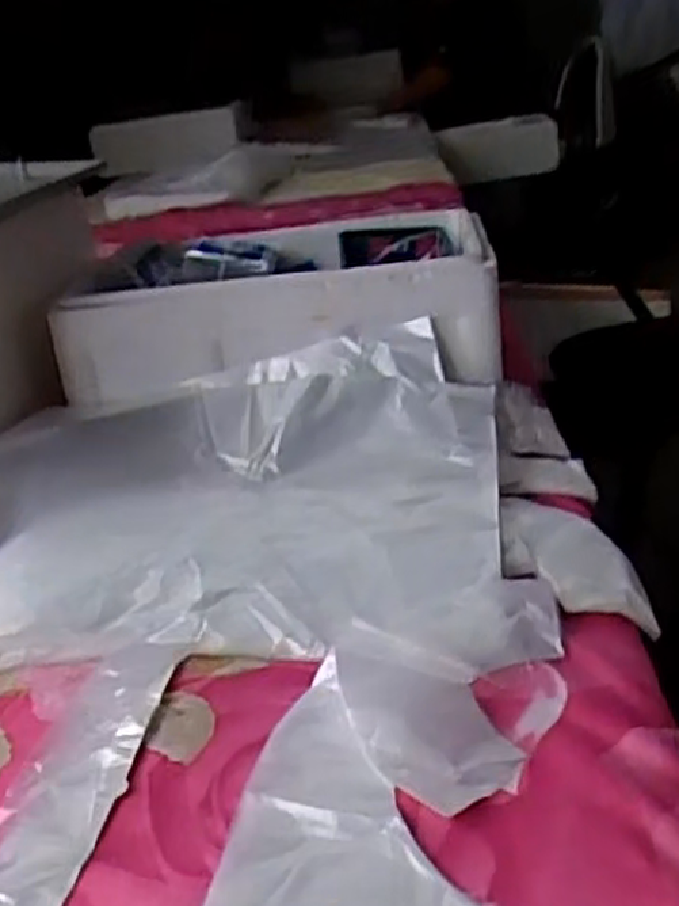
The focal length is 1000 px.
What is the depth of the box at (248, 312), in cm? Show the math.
Opposite edges: (48, 321), (497, 294)
Real size ≈ 44.2 cm
Size in the image = √((497 - 48)² + (321 - 294)²) = 450 px
Depth = focal length × real size / size in the image = 1000 × 44.2 / 450 = 98.2 cm
